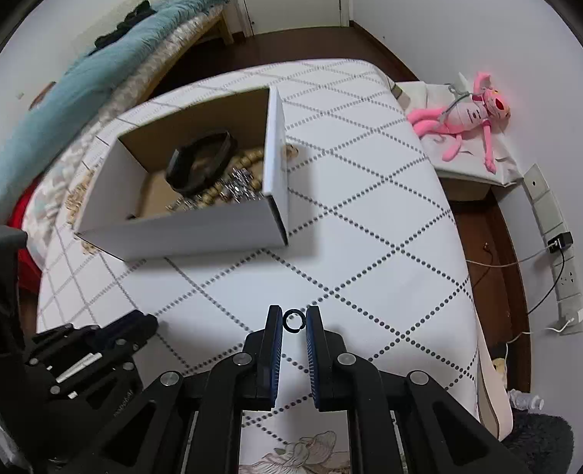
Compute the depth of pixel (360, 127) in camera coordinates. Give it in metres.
0.23
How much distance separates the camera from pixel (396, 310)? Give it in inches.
6
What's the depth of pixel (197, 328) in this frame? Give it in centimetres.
17
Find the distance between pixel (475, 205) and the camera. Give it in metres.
0.64
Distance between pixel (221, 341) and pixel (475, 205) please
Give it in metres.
0.86
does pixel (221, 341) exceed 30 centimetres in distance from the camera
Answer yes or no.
no
